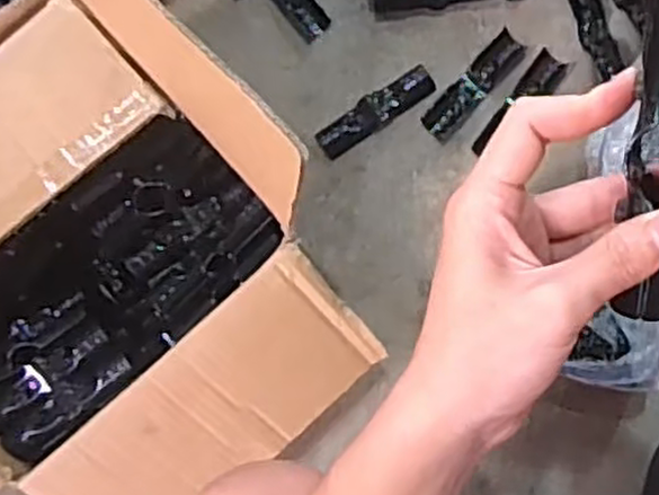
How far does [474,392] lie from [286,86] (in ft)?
2.015

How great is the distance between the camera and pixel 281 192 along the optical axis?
0.719m

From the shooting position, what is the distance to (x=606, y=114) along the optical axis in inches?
11.79

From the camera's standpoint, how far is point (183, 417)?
0.712m

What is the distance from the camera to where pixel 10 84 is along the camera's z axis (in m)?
0.741

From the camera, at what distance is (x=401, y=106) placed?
0.843 metres

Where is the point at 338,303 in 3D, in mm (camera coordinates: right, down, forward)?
(13, 52, 728)

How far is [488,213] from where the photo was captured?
31.1 centimetres

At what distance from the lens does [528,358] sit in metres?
0.288

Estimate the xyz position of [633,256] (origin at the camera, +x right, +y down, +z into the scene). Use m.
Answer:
(0.116, 0.003, 0.292)

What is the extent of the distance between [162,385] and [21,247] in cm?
23.6

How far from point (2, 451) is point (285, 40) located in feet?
1.543

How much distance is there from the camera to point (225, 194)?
753mm

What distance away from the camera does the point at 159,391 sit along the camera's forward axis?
69.9 centimetres

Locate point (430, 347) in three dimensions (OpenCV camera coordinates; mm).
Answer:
(41, 39, 310)
